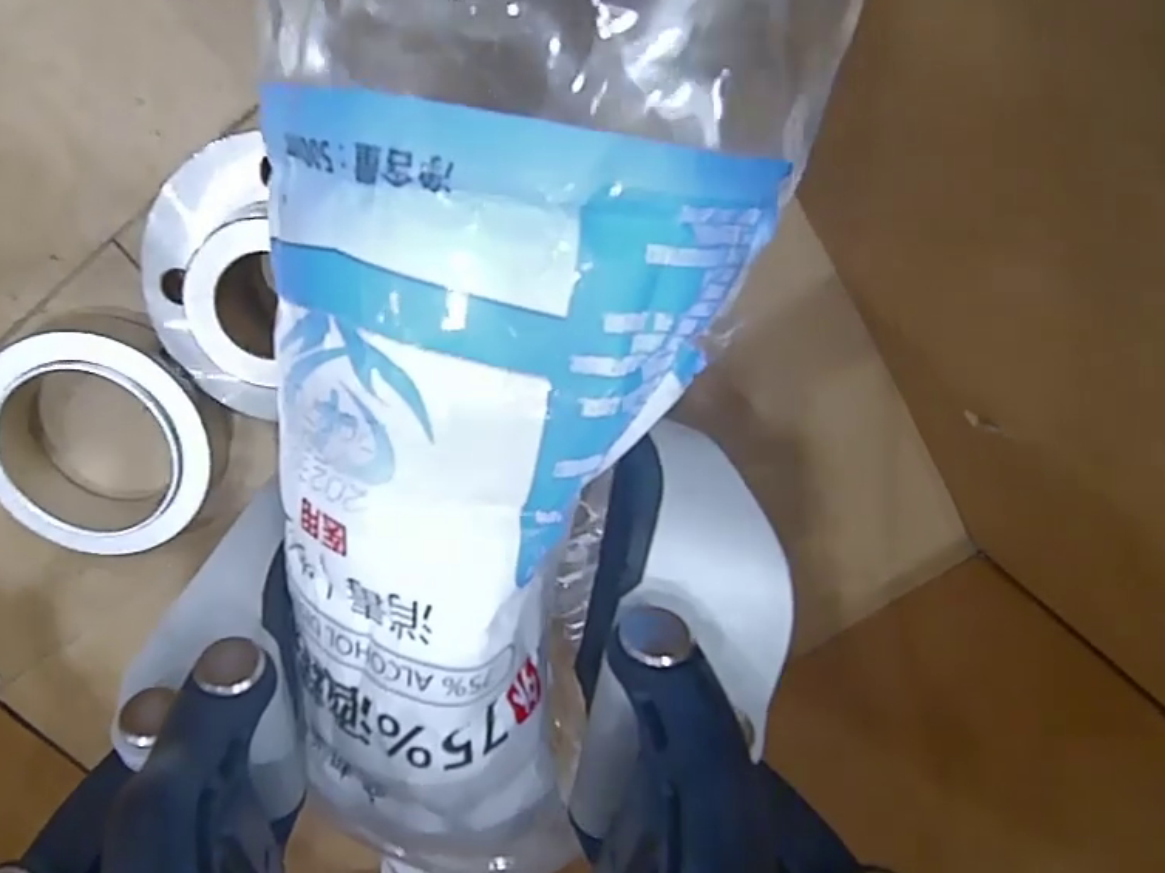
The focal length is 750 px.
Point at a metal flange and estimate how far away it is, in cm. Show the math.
Position in the image: (203, 278)
Edges: (199, 150), (212, 395)
Size in the image = sqrt((212 - 199)^2 + (395 - 150)^2) = 245 px
Actual size ≈ 4.8 cm
Distance from the camera = focal length * actual size / size in the image = 750 * 4.8 / 245 = 14.7 cm
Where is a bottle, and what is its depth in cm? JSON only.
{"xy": [530, 246], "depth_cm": 6.4}
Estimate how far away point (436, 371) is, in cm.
7.1
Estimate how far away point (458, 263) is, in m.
0.065
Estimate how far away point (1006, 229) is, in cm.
8.5
